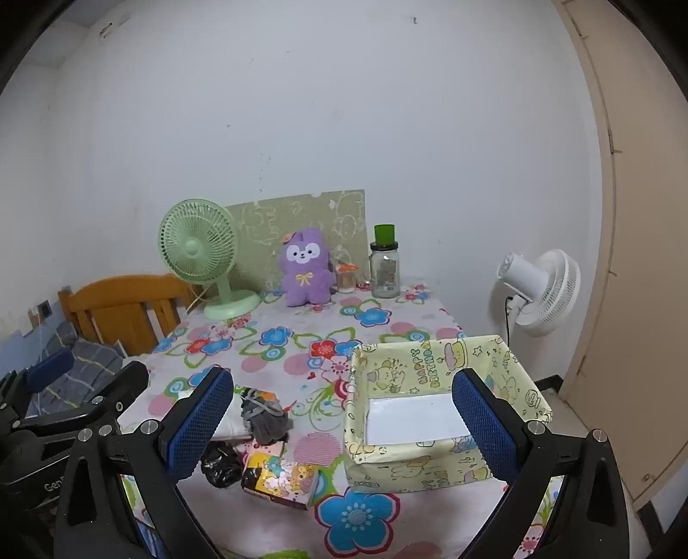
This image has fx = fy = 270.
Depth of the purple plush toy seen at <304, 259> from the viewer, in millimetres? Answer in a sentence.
The depth of the purple plush toy seen at <304, 259> is 693 mm.
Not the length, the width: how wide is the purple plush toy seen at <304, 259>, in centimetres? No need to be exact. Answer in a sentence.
The purple plush toy seen at <304, 259> measures 12 cm across.
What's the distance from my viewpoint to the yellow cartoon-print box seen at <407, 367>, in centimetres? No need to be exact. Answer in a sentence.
Along the camera's viewing axis, the yellow cartoon-print box seen at <407, 367> is 32 cm out.
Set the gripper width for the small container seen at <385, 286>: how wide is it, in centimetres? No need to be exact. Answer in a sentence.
For the small container seen at <385, 286>, the width is 7 cm.
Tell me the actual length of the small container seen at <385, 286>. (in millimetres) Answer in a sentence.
From one end to the other, the small container seen at <385, 286> is roughly 190 mm.
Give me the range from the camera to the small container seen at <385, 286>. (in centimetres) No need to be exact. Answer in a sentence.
The camera sees the small container seen at <385, 286> at a depth of 68 cm.
